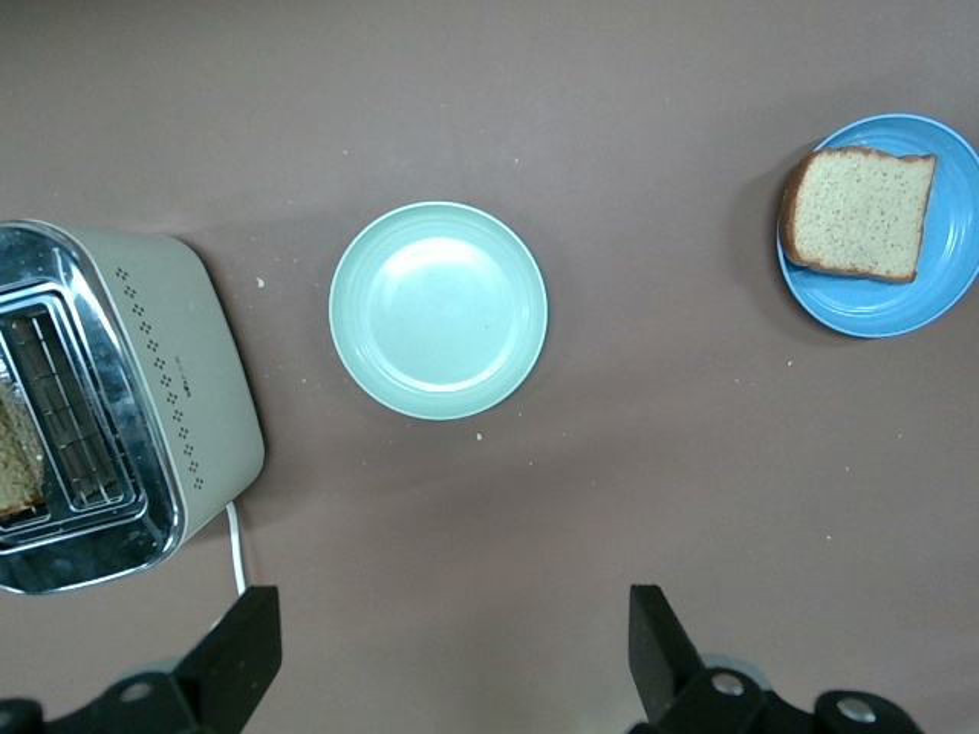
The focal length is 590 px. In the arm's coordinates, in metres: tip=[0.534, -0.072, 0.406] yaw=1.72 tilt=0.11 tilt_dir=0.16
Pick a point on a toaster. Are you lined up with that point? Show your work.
Toaster: at (130, 436)
Spot straight below the gripper: (482, 354)
Error right in the image ≈ -0.234 m
Error up in the image ≈ -0.023 m
Image right, in the arm's axes = (cos(yaw), sin(yaw)) = (cos(1.72), sin(1.72)) = (-0.149, 0.989)
Image up, in the arm's axes = (-sin(yaw), cos(yaw)) = (-0.989, -0.149)
Move = error right × image right + error up × image up = -0.234 × (-0.149, 0.989) + (-0.023) × (-0.989, -0.149) = (0.058, -0.228) m
New position = tip + move = (0.534, -0.072) + (0.058, -0.228) = (0.592, -0.300) m
Distance to move = √(0.058² + (-0.228)²) = 0.235 m
Lined up (within 0.02 m)? 0.235 ≥ 0.02, so no
